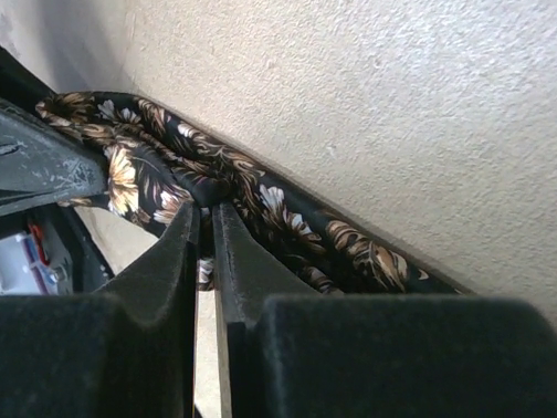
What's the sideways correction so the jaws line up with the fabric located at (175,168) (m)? 0.010 m to the left
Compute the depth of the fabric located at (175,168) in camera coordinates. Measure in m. about 0.148 m
